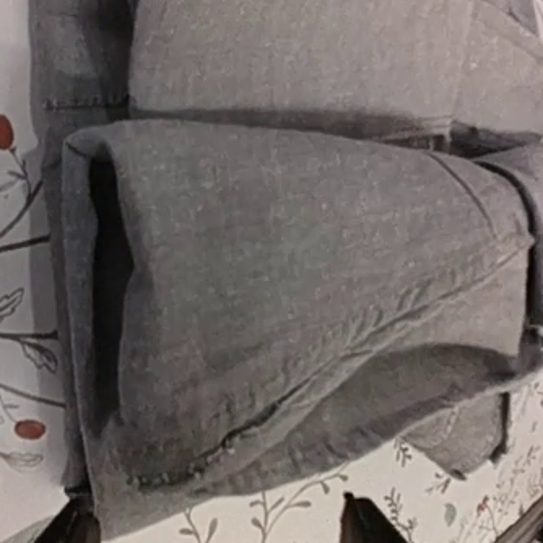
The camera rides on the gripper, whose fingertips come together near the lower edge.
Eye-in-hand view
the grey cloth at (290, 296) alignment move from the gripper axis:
14 millimetres right / 28 millimetres up
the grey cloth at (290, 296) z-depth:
113 millimetres
